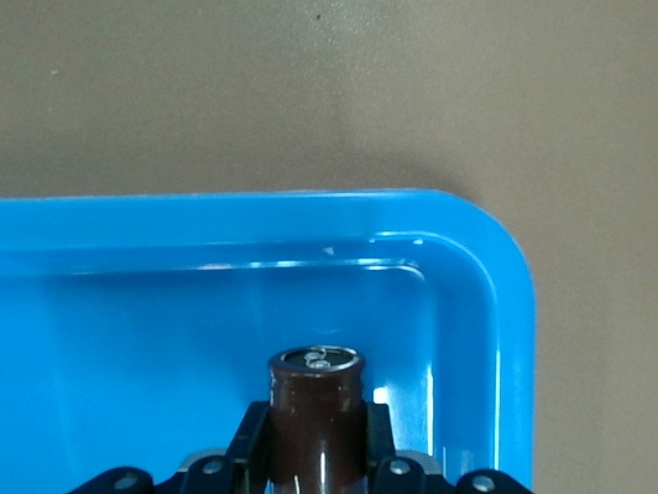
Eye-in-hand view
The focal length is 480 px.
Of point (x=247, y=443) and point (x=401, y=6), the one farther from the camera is point (x=401, y=6).
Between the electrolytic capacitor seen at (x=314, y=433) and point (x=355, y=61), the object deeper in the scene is point (x=355, y=61).
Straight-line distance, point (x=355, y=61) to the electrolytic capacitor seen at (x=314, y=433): 12.0cm.
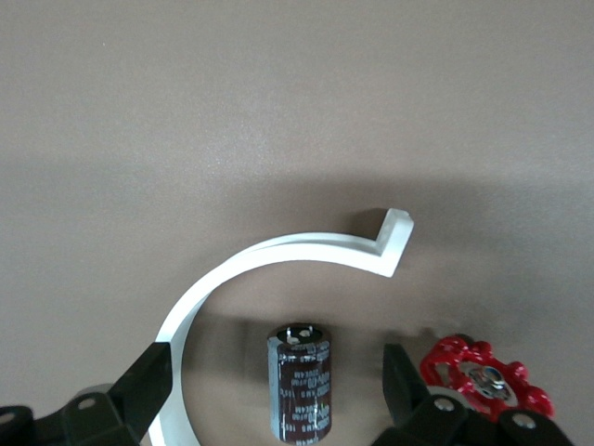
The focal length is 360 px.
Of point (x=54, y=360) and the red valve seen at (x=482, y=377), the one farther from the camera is point (x=54, y=360).
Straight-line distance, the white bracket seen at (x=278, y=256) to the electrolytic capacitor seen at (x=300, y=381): 5.5cm.
